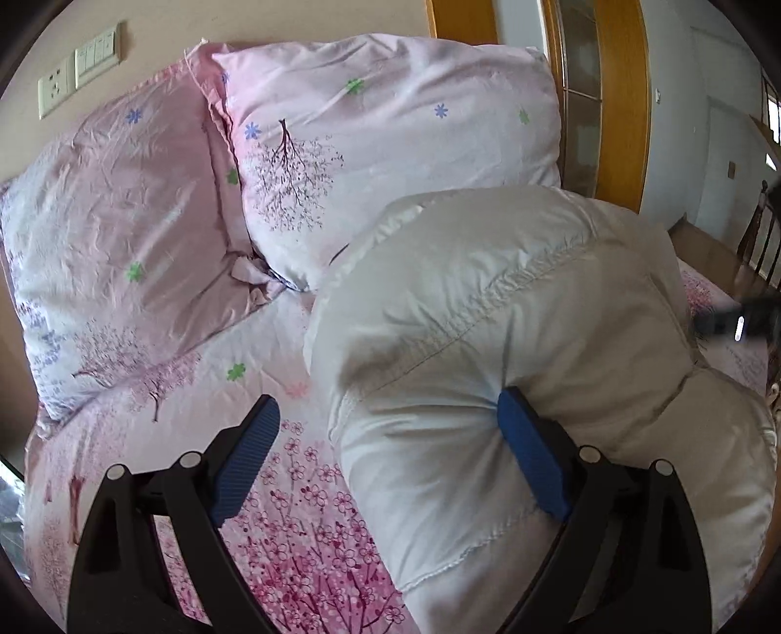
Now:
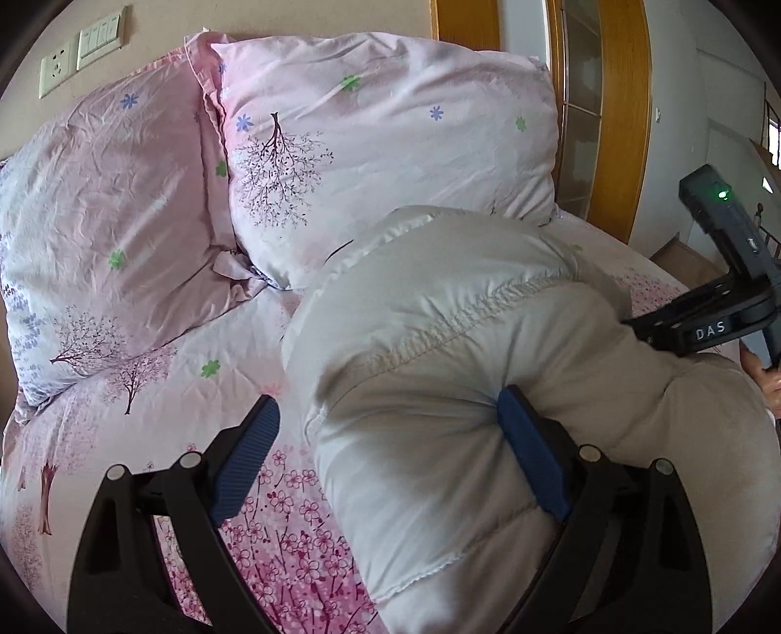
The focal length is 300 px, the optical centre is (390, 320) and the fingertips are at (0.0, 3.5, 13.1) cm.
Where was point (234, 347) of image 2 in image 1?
[258, 350]
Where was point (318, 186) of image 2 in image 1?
[331, 189]
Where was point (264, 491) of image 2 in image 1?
[298, 486]
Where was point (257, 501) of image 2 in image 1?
[292, 496]
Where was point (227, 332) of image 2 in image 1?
[250, 335]
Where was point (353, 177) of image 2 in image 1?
[363, 179]
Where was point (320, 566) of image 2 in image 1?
[355, 555]
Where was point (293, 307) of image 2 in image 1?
[313, 307]
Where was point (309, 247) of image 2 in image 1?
[324, 248]
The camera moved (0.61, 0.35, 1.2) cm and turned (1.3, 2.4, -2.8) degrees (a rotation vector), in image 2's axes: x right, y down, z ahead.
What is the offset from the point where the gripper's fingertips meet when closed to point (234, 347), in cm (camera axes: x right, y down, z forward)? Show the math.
In image 1: (258, 350)
Lens distortion: too large to triangulate
Depth by eye ≈ 28.6 cm
Right of the camera ≈ -16.6 cm
Down from the camera ≈ 3.0 cm
Offset = (right, down, depth) − fingertips = (-16.6, 3.0, 28.6) − (0.0, 3.5, 13.1) = (-16.6, -0.5, 15.5) cm
Would closing now pinch that exact spot? no
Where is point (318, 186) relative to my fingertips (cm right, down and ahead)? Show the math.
In image 1: (331, 189)
Lens distortion: small
With the camera's turn undone = (331, 189) rotated by (-1.3, -2.4, 2.8) degrees = (325, 193)
Parallax in x = 325 − 318 = 7 px, too small to triangulate
Depth by eye ≈ 30.6 cm
Right of the camera ≈ -8.1 cm
Down from the camera ≈ -15.0 cm
Offset = (right, down, depth) − fingertips = (-8.1, -15.0, 30.6) − (0.0, 3.5, 13.1) = (-8.1, -18.5, 17.5) cm
Would closing now pinch that exact spot? no
